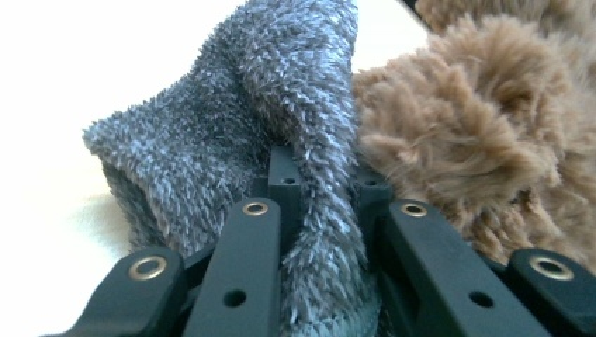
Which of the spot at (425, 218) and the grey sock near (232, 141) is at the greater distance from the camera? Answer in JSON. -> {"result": "grey sock near (232, 141)"}
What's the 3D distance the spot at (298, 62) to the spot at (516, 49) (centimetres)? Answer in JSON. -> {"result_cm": 6.4}
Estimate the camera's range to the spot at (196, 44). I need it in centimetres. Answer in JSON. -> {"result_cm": 25.1}
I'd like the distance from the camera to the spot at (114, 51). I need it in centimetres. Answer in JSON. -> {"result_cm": 21.2}
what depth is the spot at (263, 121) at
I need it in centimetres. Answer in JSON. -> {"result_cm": 11.3}
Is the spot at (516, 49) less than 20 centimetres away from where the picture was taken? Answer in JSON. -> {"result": true}
